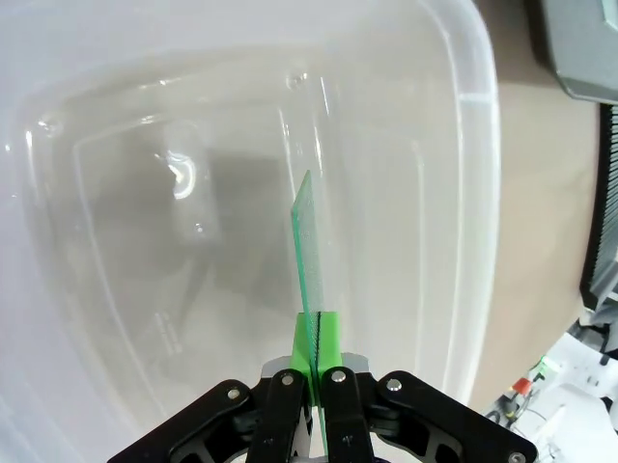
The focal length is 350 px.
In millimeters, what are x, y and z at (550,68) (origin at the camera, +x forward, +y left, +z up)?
(291, -269, 187)

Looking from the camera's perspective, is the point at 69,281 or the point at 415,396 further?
the point at 69,281

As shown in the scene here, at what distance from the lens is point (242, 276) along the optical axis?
0.199 metres

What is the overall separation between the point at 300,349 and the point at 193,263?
9.0 cm

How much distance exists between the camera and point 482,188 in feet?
0.431

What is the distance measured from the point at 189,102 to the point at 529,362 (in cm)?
59.4

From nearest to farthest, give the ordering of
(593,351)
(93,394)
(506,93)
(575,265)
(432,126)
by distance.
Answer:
(432,126) → (93,394) → (506,93) → (575,265) → (593,351)

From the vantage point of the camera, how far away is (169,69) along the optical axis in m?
0.150

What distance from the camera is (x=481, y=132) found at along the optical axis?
0.405ft

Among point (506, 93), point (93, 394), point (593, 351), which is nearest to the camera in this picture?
point (93, 394)

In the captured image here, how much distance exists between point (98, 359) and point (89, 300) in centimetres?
3.9

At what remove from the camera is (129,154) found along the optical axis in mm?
154

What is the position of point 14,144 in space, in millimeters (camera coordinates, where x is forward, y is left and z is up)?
(123, 144, 45)

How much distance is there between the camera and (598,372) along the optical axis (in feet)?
2.039

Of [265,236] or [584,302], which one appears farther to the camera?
[584,302]

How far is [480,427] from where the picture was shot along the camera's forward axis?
7.7 centimetres

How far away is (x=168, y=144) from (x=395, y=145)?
11.3 cm

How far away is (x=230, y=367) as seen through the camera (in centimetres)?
21.2

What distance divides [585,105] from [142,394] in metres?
0.593

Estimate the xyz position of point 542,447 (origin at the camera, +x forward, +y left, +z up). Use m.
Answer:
(0.988, -0.932, -0.843)

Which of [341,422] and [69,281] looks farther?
[69,281]

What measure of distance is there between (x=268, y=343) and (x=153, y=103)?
0.159 metres

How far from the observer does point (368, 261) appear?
0.717ft
